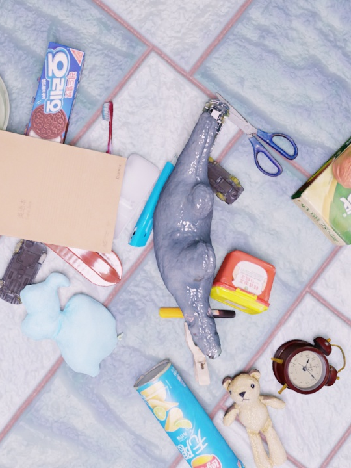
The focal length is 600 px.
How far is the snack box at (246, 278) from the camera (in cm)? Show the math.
Opposite edges: (213, 282), (269, 305)
Physical span across the view: about 9.5 cm
Span in pixels = sqrt((269 - 213)^2 + (305 - 282)^2) = 61 px
Depth = focal length * physical span / span in pixels = 600 * 9.5 / 61 = 93.4 cm
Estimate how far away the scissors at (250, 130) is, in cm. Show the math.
Opposite edges: (216, 97), (296, 146)
Physical span across the view: about 15.3 cm
Span in pixels = sqrt((296 - 216)^2 + (146 - 97)^2) = 94 px
Depth = focal length * physical span / span in pixels = 600 * 15.3 / 94 = 97.7 cm
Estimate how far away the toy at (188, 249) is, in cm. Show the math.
Opposite edges: (208, 111), (209, 359)
Physical span across the view: about 37.0 cm
Span in pixels = sqrt((209 - 208)^2 + (359 - 111)^2) = 248 px
Depth = focal length * physical span / span in pixels = 600 * 37.0 / 248 = 89.5 cm
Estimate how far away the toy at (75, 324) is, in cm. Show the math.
Opposite edges: (22, 289), (110, 353)
Physical span across the view: about 16.6 cm
Span in pixels = sqrt((110 - 22)^2 + (353 - 289)^2) = 109 px
Depth = focal length * physical span / span in pixels = 600 * 16.6 / 109 = 91.4 cm
